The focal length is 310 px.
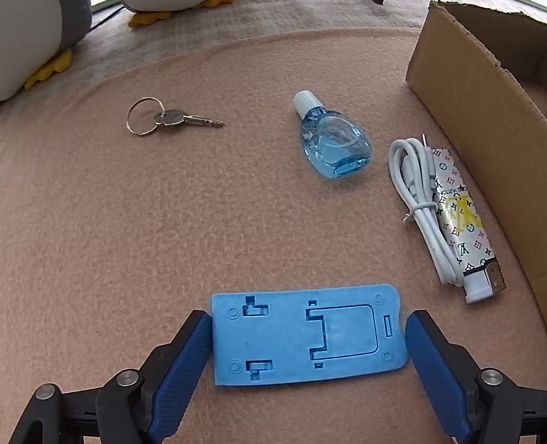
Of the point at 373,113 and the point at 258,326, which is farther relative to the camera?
the point at 373,113

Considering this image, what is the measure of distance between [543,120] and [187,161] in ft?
0.545

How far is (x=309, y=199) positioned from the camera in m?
0.143

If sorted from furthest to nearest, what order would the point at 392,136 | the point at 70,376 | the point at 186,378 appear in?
the point at 392,136 → the point at 70,376 → the point at 186,378

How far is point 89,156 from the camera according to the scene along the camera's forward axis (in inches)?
6.39

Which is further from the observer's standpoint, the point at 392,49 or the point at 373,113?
the point at 392,49

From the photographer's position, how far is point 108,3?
0.258m

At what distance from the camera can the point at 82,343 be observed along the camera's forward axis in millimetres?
117

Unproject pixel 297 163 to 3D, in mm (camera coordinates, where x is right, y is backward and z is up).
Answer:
(12, -153, 29)

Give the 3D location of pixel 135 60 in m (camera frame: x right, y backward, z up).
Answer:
(-0.113, -0.207, 0.127)

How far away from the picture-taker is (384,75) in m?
0.184

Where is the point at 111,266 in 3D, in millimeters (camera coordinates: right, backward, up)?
(-77, -132, -20)

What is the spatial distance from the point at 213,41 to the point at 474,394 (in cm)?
25.7

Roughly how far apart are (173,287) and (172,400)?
0.060m

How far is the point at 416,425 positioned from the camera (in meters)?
0.097

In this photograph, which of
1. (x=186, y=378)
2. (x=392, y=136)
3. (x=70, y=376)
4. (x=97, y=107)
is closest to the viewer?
(x=186, y=378)

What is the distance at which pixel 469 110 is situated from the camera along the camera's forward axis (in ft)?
0.426

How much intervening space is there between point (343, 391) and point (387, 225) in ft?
0.249

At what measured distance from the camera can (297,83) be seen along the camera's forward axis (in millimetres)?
180

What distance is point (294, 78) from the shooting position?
0.182 m

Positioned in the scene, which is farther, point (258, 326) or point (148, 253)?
point (148, 253)

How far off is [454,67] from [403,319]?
0.129m
